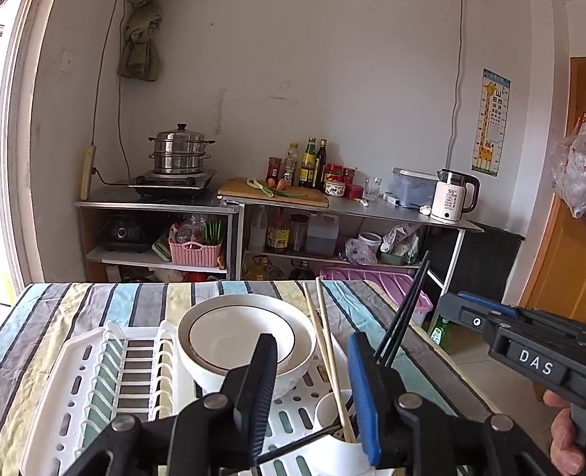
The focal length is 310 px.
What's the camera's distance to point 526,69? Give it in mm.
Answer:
1430
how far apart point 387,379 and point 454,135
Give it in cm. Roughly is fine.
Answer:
189
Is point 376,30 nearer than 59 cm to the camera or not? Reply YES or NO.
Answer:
NO
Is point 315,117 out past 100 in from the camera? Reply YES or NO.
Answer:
NO
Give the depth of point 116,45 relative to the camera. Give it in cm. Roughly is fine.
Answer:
109
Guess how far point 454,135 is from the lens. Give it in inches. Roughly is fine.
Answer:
63
